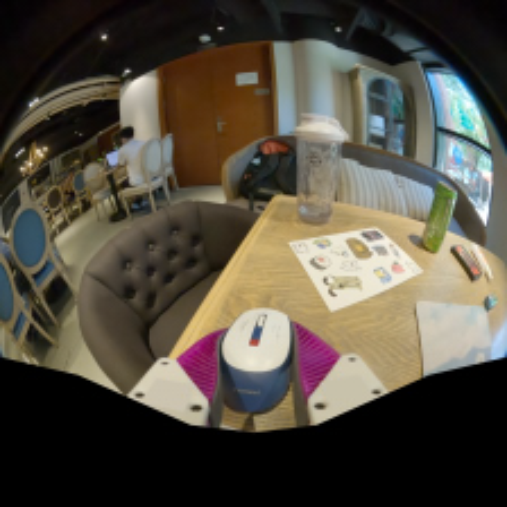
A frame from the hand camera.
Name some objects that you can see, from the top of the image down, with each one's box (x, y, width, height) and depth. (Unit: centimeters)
clear plastic tumbler: [294, 113, 55, 111], 28.0 cm
black backpack: [240, 140, 57, 70], 108.5 cm
striped cushion: [337, 158, 70, 57], 94.9 cm
brown tufted armchair: [77, 201, 181, 193], 48.8 cm
white sticker sheet: [290, 226, 133, 86], 28.4 cm

